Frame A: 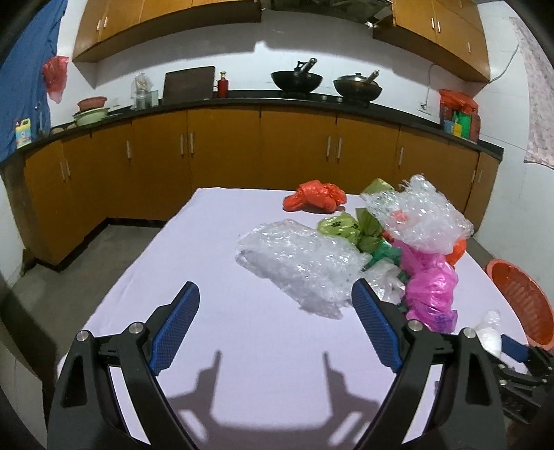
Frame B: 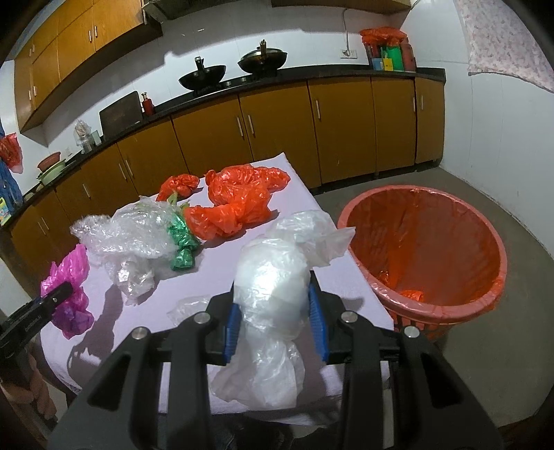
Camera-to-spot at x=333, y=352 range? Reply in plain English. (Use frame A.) The z-distance from the camera to the spot at x=333, y=352 is 16.6 cm.
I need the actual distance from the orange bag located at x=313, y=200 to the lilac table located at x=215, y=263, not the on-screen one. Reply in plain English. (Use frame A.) From the orange bag located at x=313, y=200 to the lilac table located at x=215, y=263 it is 22.3 cm.
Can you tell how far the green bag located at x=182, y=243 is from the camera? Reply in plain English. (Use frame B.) The camera is separated from the green bag located at x=182, y=243 by 28.1 cm.
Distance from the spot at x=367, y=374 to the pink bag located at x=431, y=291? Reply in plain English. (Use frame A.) Measured point to point, the pink bag located at x=431, y=291 and the spot at x=367, y=374 are 9.3 cm apart.
